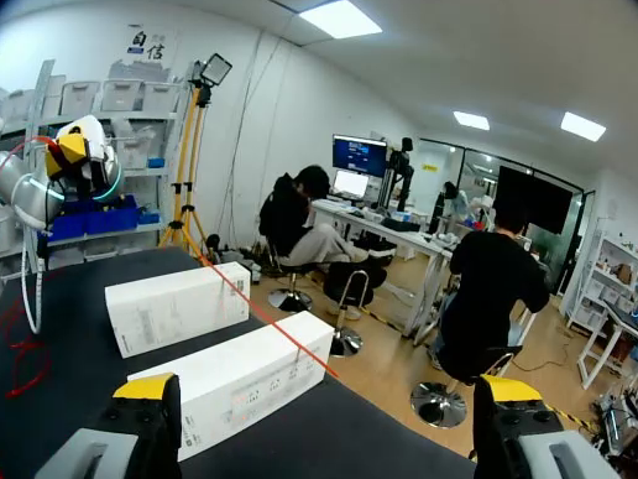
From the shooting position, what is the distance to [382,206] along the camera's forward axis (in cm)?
320.7

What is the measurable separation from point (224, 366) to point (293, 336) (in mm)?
107

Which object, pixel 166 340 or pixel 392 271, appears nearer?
pixel 166 340

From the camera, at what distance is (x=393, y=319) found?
82.97 inches

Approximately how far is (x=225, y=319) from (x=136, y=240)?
2089mm

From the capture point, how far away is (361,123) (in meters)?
3.940

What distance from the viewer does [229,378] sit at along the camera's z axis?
23.4cm

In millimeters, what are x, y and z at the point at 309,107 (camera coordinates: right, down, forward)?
(-131, -1734, 3099)

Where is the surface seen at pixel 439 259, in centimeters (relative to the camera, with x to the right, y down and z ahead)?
(83.2, 12.3, 166.5)

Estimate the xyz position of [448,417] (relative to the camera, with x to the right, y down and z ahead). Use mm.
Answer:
(716, 966, 1059)

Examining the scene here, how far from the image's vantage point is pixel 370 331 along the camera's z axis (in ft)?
6.290

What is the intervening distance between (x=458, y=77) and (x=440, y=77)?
0.838 ft

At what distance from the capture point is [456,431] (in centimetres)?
97.7

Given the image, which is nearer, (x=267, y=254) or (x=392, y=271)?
(x=267, y=254)

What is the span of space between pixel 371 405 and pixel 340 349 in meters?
1.344

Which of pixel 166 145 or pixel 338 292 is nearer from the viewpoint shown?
pixel 338 292

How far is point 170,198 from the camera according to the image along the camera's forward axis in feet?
6.859

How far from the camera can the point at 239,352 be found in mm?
277

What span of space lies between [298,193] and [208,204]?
1187 millimetres

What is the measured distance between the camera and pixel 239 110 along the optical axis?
7.889ft

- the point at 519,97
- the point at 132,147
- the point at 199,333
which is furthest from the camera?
the point at 519,97

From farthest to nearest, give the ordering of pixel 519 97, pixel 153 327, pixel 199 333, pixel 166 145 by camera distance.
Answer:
pixel 519 97
pixel 166 145
pixel 199 333
pixel 153 327

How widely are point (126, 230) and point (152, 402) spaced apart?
1.974 m
